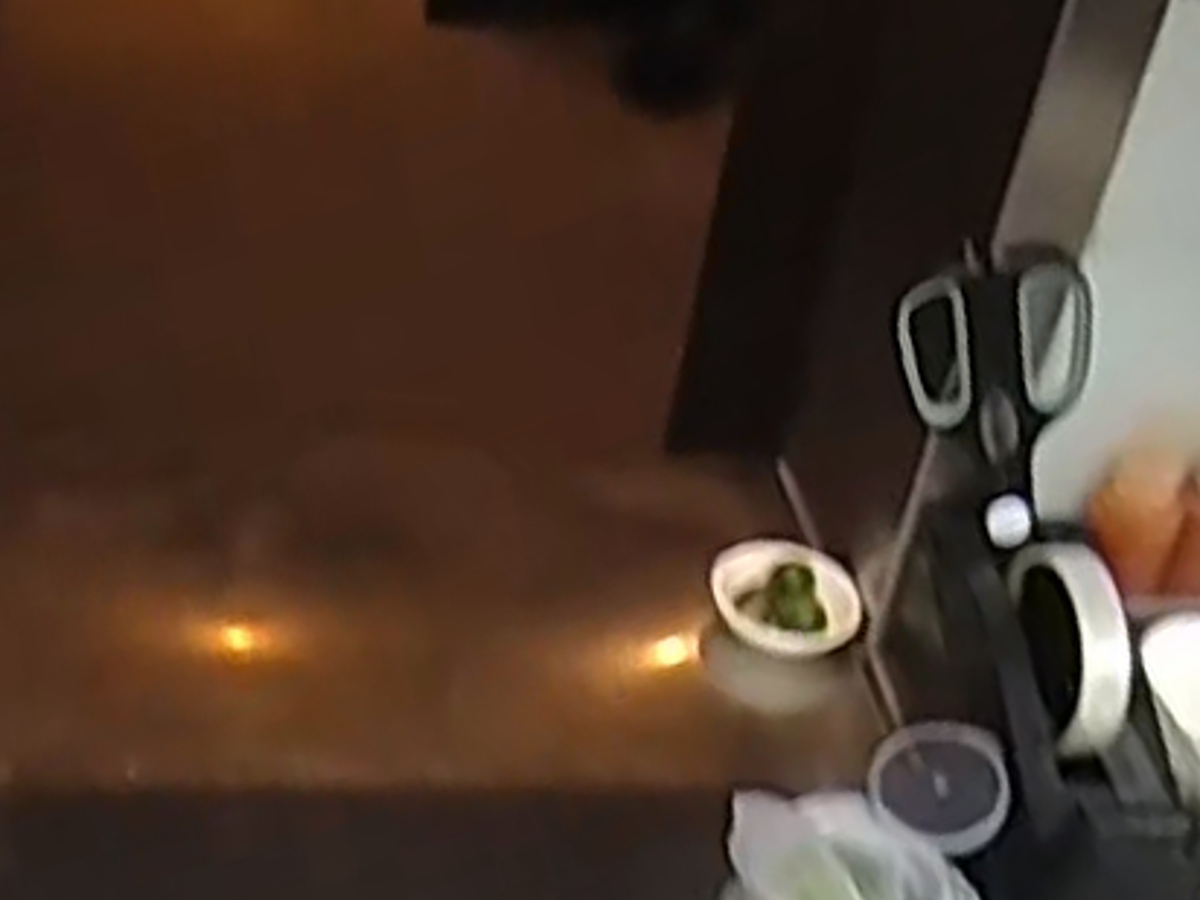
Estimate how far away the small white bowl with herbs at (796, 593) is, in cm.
85.9
